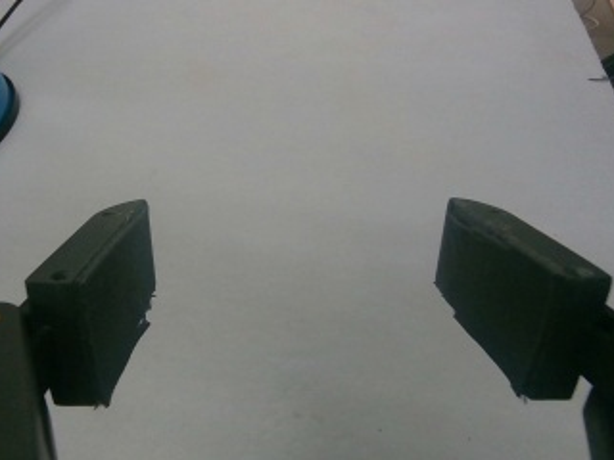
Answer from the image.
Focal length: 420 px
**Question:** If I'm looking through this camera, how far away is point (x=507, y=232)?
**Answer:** Approximately 8.6 centimeters.

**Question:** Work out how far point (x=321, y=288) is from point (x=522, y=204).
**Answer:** ~10.4 centimeters

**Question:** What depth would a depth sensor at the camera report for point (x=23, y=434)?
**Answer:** I'd say 4.4 centimeters.

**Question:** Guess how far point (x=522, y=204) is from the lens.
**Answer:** Approximately 20.2 centimeters.

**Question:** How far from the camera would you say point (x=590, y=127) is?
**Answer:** Its depth is about 23.4 centimeters.

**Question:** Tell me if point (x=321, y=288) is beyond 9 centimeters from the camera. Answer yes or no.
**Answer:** Yes.

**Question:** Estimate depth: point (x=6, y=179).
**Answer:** I'd estimate 22.0 centimeters.

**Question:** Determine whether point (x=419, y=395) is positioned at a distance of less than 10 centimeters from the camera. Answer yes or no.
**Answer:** No.

